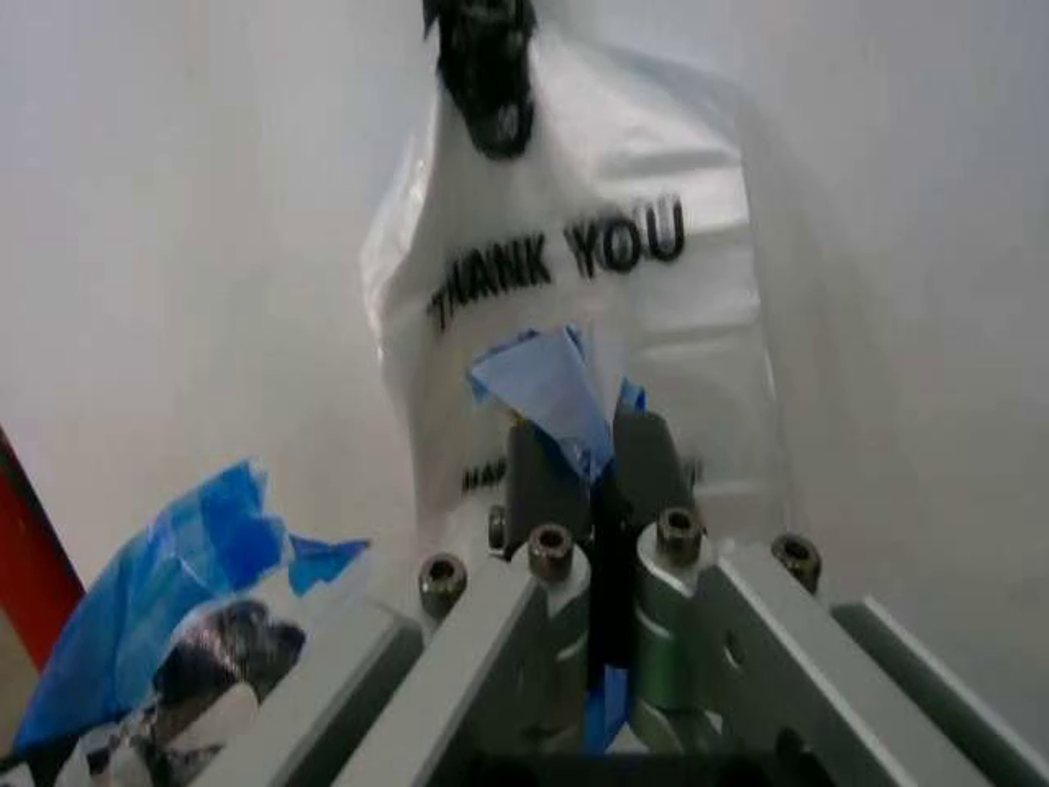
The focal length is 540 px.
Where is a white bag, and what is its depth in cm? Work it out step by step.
Pixel: (613, 228)
Edge pixels: (369, 319), (752, 265)
Apparent span = √((752 - 369)² + (319 - 265)²) = 387 px
Physical span ≈ 26.8 cm
Depth = focal length × physical span / apparent span = 540 × 26.8 / 387 = 37.4 cm
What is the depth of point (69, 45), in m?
0.51
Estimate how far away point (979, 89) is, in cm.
33.1
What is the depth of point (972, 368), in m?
0.38
